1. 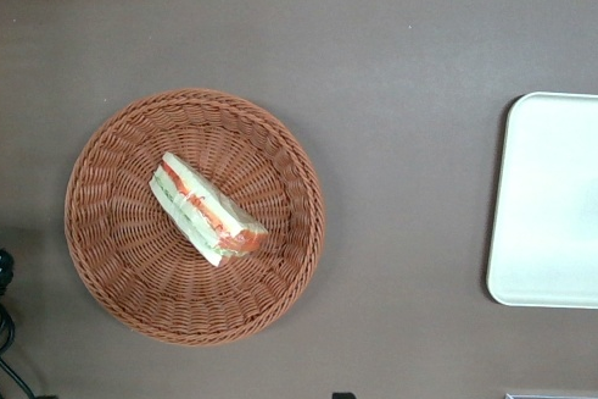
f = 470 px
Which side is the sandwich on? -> Left.
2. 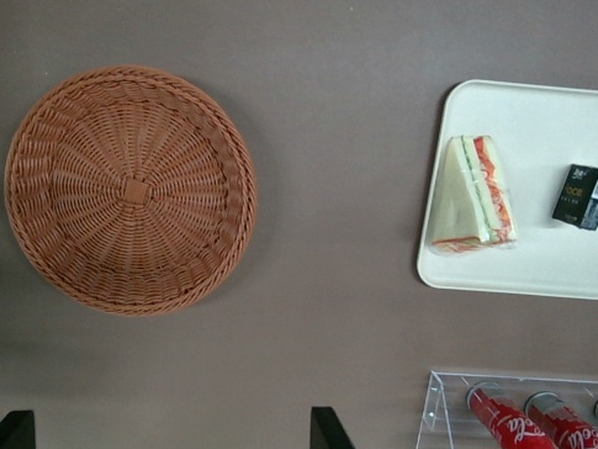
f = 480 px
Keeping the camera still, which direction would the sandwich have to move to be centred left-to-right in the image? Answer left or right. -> Left.
